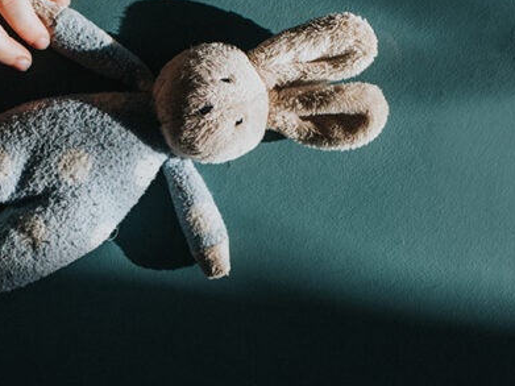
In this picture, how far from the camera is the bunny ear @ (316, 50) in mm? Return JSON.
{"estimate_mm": 578}
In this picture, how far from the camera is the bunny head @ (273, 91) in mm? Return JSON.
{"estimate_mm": 579}
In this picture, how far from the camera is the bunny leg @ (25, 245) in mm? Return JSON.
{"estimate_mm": 575}
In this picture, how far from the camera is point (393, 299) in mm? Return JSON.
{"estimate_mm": 623}
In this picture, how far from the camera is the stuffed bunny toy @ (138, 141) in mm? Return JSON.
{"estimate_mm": 571}
